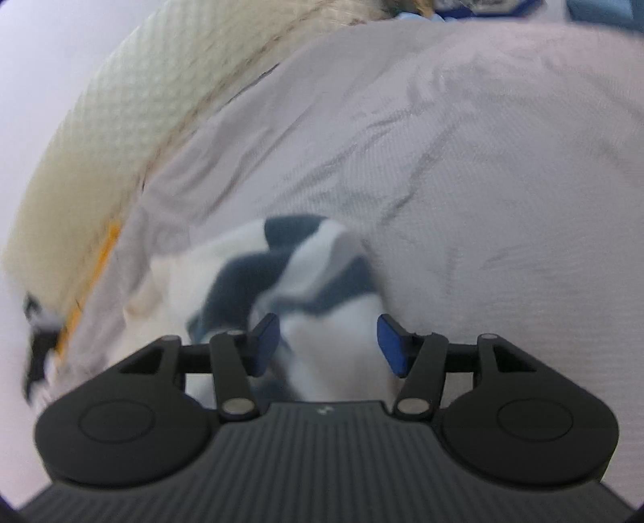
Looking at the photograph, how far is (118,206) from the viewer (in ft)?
2.611

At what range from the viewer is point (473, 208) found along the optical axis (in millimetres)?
227

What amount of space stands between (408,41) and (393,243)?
47.9 centimetres

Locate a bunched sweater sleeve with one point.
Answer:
(290, 274)

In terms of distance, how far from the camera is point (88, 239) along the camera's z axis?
0.789m

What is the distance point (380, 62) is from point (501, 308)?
0.514 m

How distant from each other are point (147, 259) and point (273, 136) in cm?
39.2

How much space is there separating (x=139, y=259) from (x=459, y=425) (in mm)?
712

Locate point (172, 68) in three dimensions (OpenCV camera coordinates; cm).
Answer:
(-45.9, -53.7, 67.5)

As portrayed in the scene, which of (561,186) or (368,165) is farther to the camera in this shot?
(368,165)

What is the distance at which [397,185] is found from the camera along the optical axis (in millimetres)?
297

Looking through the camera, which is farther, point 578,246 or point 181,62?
point 181,62

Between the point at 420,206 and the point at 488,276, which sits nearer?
the point at 488,276

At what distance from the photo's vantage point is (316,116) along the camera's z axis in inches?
20.31

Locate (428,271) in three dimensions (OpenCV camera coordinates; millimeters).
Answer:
(79, 17, 227)

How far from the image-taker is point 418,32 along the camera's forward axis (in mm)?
473

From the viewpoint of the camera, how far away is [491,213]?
0.215 m

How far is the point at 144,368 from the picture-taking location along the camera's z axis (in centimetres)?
7.3
